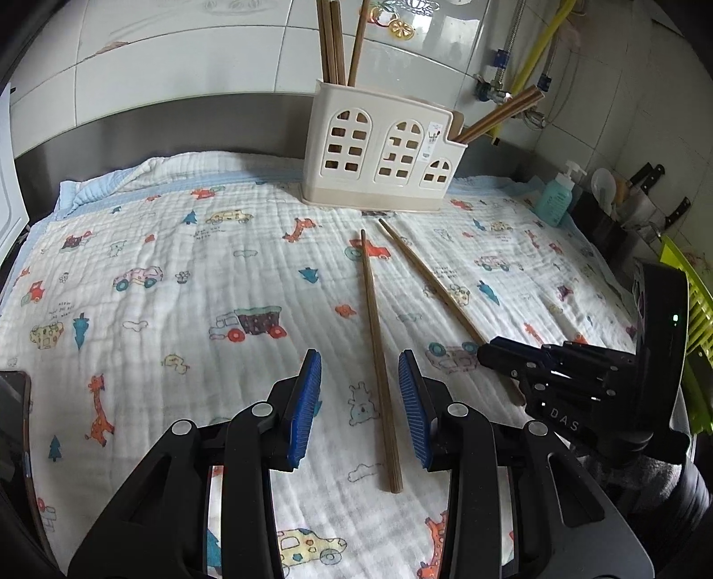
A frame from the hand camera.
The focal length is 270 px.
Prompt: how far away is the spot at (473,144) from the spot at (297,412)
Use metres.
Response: Roughly 0.578 m

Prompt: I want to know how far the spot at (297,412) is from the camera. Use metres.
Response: Roughly 0.074 m

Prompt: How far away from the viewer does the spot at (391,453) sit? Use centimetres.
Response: Roughly 13.7 cm

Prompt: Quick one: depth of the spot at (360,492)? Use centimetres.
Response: Roughly 11.9 cm

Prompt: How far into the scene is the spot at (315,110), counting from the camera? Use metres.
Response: Roughly 0.244 m

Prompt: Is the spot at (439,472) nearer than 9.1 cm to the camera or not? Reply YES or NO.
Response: NO

